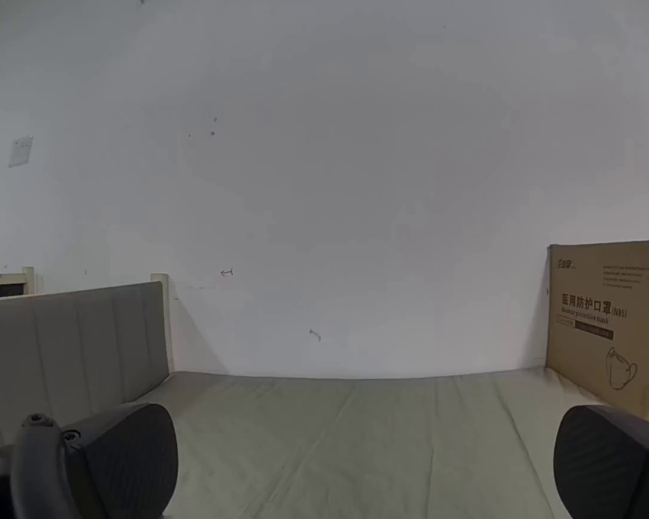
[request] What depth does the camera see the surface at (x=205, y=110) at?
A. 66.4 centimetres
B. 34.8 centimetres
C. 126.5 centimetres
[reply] C. 126.5 centimetres
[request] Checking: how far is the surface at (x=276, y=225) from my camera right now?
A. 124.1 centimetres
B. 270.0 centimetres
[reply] A. 124.1 centimetres
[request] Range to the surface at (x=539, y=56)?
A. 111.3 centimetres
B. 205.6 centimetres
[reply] A. 111.3 centimetres
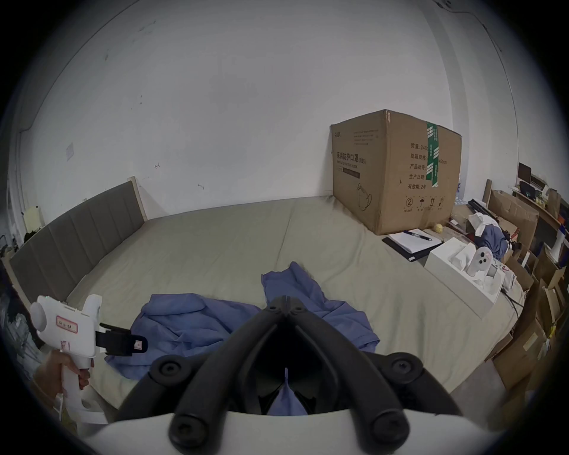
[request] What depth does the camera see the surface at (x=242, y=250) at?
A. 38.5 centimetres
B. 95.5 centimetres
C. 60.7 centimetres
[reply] C. 60.7 centimetres
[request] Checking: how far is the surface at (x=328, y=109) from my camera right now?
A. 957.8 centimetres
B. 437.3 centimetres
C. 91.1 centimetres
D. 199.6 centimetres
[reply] C. 91.1 centimetres
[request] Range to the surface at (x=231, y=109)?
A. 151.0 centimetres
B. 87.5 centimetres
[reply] B. 87.5 centimetres
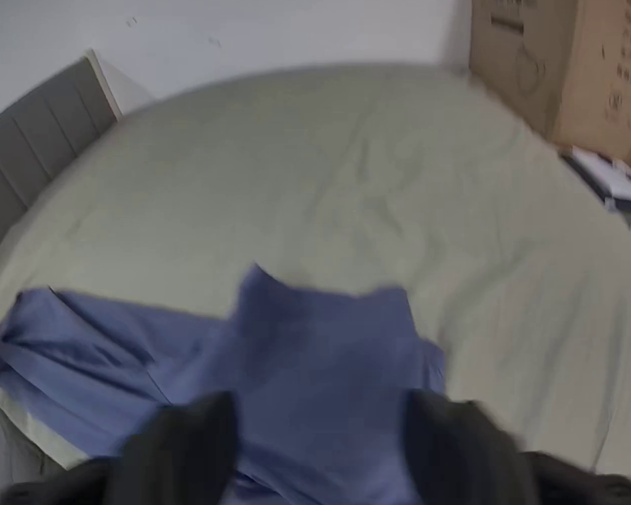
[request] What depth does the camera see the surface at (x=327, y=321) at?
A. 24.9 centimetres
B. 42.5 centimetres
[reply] A. 24.9 centimetres
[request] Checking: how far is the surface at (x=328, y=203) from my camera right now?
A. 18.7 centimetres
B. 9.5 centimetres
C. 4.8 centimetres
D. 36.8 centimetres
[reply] D. 36.8 centimetres
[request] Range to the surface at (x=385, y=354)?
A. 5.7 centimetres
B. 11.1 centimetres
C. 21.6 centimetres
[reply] C. 21.6 centimetres
